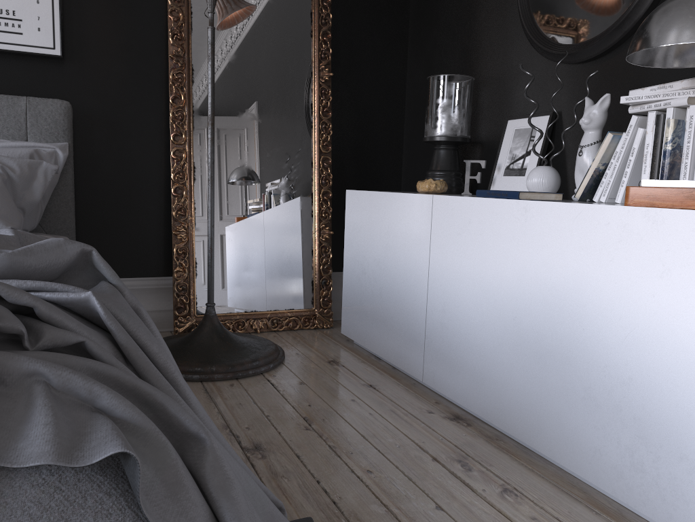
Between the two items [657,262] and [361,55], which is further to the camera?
[361,55]

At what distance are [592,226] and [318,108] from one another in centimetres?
230

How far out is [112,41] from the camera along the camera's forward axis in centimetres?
331

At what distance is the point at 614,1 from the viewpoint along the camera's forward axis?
8.07 feet

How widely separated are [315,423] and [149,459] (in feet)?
4.38

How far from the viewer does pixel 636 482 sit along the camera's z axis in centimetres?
168

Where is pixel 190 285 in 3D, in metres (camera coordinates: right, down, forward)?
(-0.91, 0.07, 3.47)

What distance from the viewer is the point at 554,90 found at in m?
2.82

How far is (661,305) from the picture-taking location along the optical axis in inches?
62.7

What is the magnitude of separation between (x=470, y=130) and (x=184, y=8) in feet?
5.72

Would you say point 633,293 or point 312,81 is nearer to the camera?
point 633,293

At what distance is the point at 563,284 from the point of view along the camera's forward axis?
1.91 m

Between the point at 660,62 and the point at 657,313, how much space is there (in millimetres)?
752

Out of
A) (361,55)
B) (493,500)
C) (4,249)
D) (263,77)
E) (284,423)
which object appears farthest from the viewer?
(361,55)

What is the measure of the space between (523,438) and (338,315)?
2.10 metres

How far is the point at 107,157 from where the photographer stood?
339cm

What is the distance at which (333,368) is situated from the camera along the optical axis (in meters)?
3.03

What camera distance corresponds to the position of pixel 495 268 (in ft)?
7.29

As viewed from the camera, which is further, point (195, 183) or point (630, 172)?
point (195, 183)

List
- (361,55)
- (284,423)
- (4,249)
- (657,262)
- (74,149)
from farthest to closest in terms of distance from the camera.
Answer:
1. (361,55)
2. (74,149)
3. (284,423)
4. (4,249)
5. (657,262)

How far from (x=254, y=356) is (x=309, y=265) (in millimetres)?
967

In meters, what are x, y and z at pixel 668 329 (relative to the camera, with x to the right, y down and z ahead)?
(0.84, 0.15, 1.57)

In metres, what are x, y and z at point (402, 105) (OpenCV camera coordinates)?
(0.37, -1.13, 4.08)
